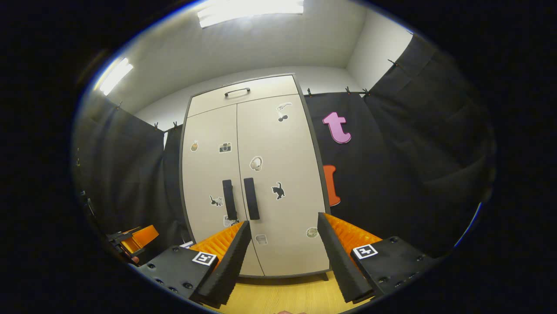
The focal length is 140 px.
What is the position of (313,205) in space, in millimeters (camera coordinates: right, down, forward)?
(105, 154, 397)

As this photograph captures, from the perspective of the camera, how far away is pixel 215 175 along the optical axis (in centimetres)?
45.2

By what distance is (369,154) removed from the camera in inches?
27.15

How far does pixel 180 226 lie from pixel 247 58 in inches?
91.67

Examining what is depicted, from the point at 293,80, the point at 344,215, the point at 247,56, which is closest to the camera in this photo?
the point at 293,80

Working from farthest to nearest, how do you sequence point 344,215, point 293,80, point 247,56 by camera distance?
point 247,56, point 344,215, point 293,80

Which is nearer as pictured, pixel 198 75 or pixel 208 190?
pixel 208 190

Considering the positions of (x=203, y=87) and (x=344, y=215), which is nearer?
(x=344, y=215)

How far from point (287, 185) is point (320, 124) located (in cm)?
54.5

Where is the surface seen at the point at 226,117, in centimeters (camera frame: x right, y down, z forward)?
(-20.4, -18.6, 48.9)

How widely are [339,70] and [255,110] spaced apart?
6.237ft

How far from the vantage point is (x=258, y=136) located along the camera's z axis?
1.521 ft

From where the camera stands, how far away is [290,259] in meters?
0.362

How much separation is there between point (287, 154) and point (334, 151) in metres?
0.418

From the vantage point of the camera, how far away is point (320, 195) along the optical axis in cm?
40.1

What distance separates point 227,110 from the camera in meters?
0.495

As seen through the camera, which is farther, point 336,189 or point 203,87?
point 203,87

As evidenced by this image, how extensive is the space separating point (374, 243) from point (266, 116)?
49.4 cm

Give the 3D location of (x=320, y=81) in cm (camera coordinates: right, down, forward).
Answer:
(52.4, -115.5, 148.8)

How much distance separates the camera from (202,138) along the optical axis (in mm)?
483

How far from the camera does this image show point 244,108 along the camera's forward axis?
49.3 cm

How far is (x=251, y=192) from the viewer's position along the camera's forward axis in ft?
1.343
